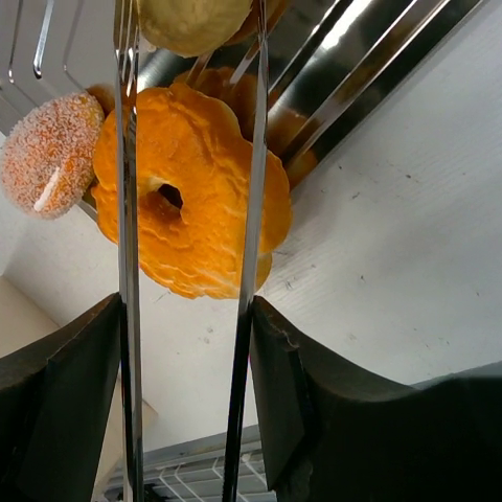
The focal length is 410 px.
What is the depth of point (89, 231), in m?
0.37
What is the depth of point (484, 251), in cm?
20.8
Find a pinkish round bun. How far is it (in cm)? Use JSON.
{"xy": [48, 149], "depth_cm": 26.6}
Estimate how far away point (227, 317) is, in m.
0.34
